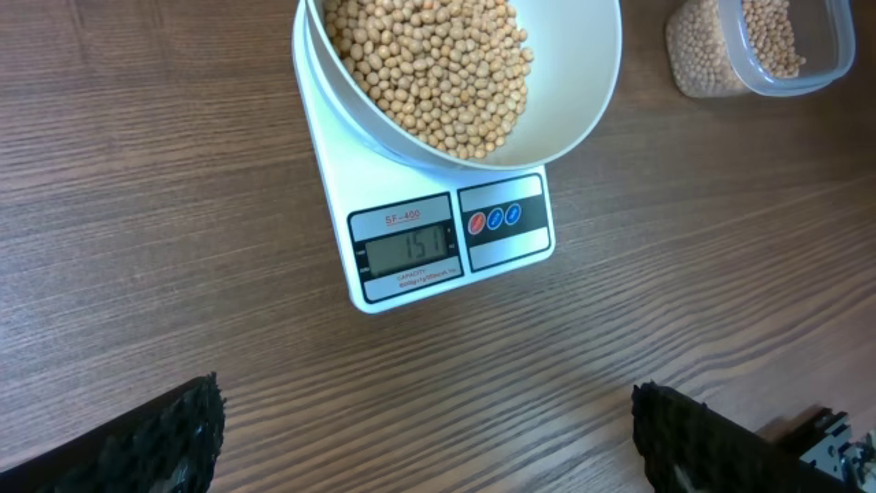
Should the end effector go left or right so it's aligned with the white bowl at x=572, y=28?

Right, judging by the image.

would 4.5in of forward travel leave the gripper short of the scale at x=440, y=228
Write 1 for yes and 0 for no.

1

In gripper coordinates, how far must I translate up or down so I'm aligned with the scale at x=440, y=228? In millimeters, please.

Move the gripper 40mm down.

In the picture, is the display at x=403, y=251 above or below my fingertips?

In the picture, the display at x=403, y=251 is above the fingertips.

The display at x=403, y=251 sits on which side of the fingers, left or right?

The display at x=403, y=251? left.

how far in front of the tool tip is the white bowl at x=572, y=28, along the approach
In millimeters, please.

Roughly 217mm.

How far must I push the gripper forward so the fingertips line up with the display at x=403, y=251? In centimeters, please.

Around 17.1cm forward.

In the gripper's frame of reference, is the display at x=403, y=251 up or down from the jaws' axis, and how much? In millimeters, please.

It's 49mm down.

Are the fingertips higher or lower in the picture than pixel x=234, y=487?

The fingertips are higher in the picture.

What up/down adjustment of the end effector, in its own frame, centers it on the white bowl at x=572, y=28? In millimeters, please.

Move the gripper 74mm up.

